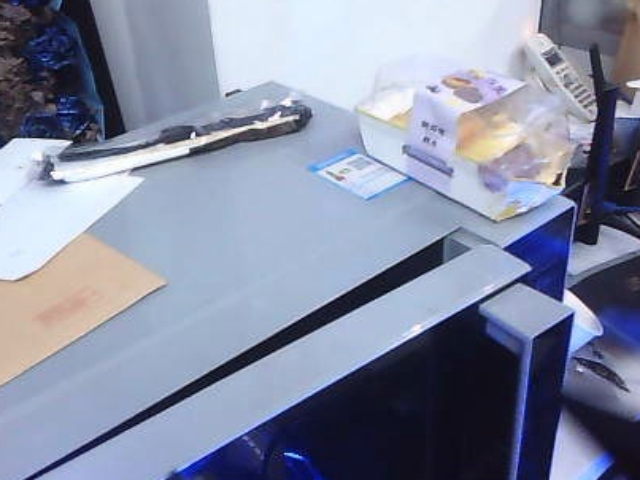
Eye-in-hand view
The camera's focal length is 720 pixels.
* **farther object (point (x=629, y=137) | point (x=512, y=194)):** Point (x=629, y=137)
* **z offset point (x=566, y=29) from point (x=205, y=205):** 82.7 cm
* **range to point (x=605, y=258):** 79.4 cm
